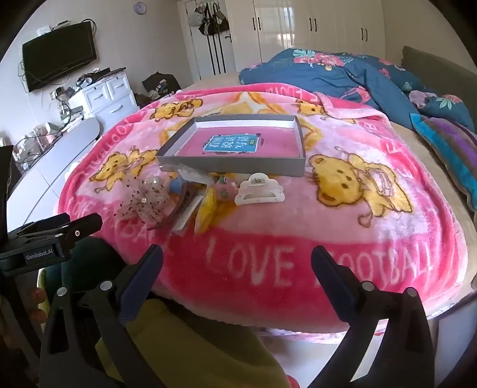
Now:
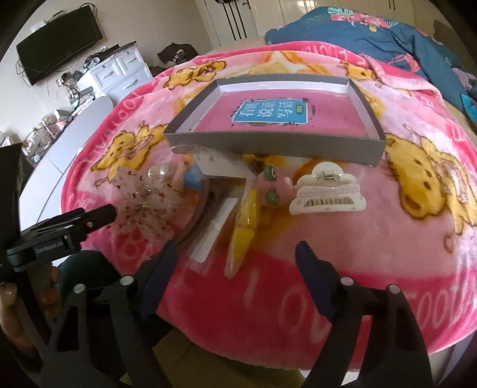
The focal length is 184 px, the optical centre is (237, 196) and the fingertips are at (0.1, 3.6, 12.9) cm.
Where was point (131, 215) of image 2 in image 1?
[132, 207]
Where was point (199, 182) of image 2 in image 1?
[180, 187]
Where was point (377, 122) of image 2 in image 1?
[304, 147]
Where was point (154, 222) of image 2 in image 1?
[149, 210]
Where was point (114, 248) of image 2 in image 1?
[117, 230]
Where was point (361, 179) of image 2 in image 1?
[288, 184]
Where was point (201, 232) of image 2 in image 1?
[180, 214]
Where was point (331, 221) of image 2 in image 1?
[262, 208]
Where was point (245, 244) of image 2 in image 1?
[206, 223]
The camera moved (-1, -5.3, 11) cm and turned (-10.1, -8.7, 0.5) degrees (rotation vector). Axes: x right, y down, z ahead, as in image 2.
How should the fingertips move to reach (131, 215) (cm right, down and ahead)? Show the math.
Match in image 1: (132, 207)
Lens distortion: noticeable, but triangulation still works here
With the camera's turn undone = (132, 207) rotated by (10.1, 8.7, -0.5) degrees = (166, 176)
Disparity in y = 176 - 215 = -39 px
Pixels from centre = 176 - 196 = -20 px
Depth = (focal length · move down - pixels from centre · move ahead) / disparity = (184 · (-5.3) - (-20) · 11) / (-39) = (-975.2 - (-220)) / (-39) = -755.2 / (-39) = 19.4 cm
Right of the camera ≈ -12.8 cm
Down from the camera ≈ 2.4 cm
Offset = (right, down, depth) - fingertips = (-12.8, 2.4, 19.4) - (0.1, 3.6, 12.9) = (-12.9, -1.2, 6.5) cm
Would closing now pinch that exact spot? no
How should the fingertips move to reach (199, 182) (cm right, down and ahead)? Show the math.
Match in image 1: (180, 187)
Lens distortion: small
With the camera's turn undone = (180, 187) rotated by (10.1, 8.7, -0.5) degrees = (208, 155)
Disparity in y = 155 - 182 = -27 px
Pixels from centre = 155 - 196 = -41 px
Depth = (focal length · move down - pixels from centre · move ahead) / disparity = (184 · (-5.3) - (-41) · 11) / (-27) = (-975.2 - (-451)) / (-27) = -524.2 / (-27) = 19.4 cm
Right of the camera = (x - centre x) · depth / focal length = (199 - 237) · 19.4 / 184 = -4.0 cm
Down from the camera = (y - centre y) · depth / focal length = (182 - 196) · 19.4 / 184 = -1.5 cm
Offset = (right, down, depth) - fingertips = (-4.0, -1.5, 19.4) - (0.1, 3.6, 12.9) = (-4.1, -5.1, 6.5) cm
Would closing now pinch that exact spot? no
